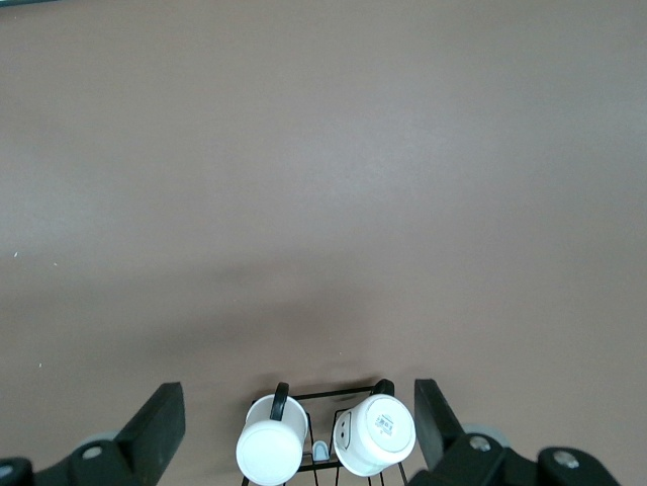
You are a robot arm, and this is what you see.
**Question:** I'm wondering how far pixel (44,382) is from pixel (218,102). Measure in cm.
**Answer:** 54.9

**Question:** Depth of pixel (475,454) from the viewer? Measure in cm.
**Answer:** 10.0

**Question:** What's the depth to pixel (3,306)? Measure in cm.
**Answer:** 63.6

